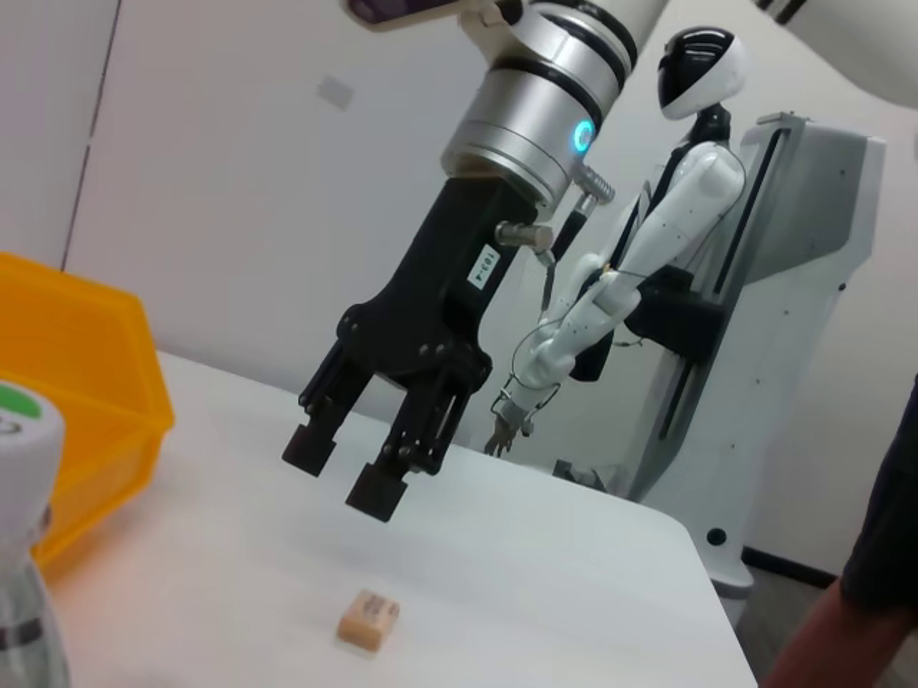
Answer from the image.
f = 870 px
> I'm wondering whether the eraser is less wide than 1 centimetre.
no
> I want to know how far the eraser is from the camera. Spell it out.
forty-three centimetres
